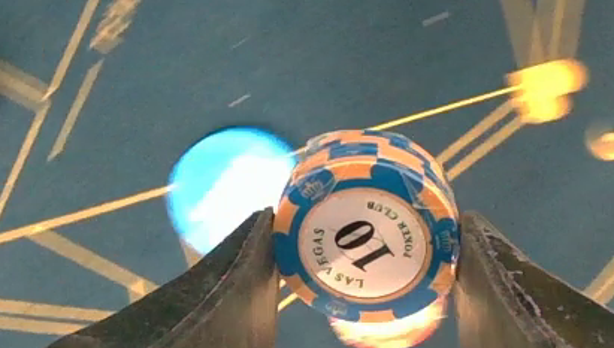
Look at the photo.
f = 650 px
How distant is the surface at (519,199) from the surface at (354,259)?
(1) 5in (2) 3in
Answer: (1) 5in
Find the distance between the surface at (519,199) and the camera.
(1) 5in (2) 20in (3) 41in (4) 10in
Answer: (4) 10in
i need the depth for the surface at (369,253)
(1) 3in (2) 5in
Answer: (2) 5in
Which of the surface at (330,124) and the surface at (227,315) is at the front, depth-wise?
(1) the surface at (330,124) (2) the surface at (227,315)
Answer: (2) the surface at (227,315)
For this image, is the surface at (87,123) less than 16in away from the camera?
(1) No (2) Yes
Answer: (2) Yes
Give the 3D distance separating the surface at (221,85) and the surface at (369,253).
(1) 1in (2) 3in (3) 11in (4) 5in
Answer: (4) 5in
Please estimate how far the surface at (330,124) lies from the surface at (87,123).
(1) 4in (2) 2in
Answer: (1) 4in
